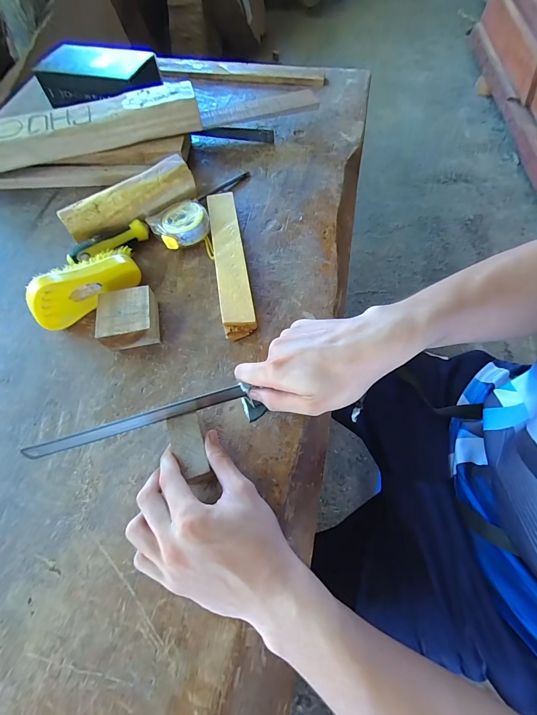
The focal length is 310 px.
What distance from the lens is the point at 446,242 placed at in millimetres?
1305

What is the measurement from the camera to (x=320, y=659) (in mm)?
210

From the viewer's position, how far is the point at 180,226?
40.0cm

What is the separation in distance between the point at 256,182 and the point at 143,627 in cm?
54.0

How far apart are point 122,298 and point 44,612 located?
293 millimetres

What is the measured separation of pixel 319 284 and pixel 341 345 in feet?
0.538

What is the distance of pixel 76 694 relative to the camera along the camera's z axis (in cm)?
23.5

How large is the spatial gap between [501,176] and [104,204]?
1736mm

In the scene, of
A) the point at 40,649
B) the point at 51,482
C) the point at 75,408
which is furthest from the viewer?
the point at 75,408

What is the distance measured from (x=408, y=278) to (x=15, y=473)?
1.306 metres

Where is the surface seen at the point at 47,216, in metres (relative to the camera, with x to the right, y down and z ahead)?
(-0.324, -0.207, 0.461)

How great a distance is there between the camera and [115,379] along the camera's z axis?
34.7cm

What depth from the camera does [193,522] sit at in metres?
0.225

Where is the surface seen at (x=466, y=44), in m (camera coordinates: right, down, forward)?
(1.150, -1.824, 1.829)

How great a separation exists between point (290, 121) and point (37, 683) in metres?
0.742

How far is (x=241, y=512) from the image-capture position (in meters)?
0.241

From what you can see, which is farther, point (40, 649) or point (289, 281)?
point (289, 281)

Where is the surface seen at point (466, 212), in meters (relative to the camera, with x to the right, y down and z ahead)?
(0.861, -0.630, 1.366)

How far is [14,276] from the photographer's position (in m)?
0.418

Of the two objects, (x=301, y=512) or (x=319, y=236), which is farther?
(x=319, y=236)

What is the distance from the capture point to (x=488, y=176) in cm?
143.7

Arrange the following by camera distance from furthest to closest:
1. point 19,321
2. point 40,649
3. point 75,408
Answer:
1. point 19,321
2. point 75,408
3. point 40,649

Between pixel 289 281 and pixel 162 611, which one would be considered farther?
pixel 289 281
